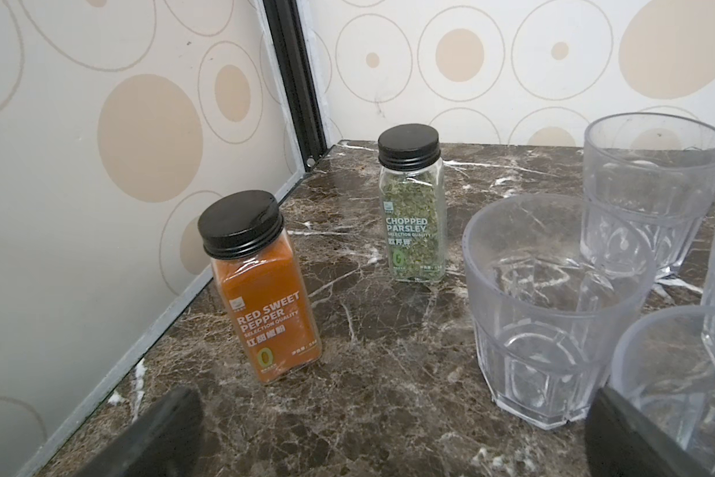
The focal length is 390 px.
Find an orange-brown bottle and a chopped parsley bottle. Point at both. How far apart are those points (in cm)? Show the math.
Orange-brown bottle: at (256, 269), depth ≈ 20.5 cm
Chopped parsley bottle: at (411, 179), depth ≈ 25.7 cm
Difference in the image plane ≈ 9.5 cm
Depth difference = 25.7 - 20.5 = 5.2 cm
Total distance = sqrt(difference in the image plane^2 + depth difference^2) = sqrt(9.5^2 + 5.2^2) = 10.8 cm
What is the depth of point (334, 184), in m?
0.444
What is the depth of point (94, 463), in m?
0.069
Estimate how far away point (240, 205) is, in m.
0.215
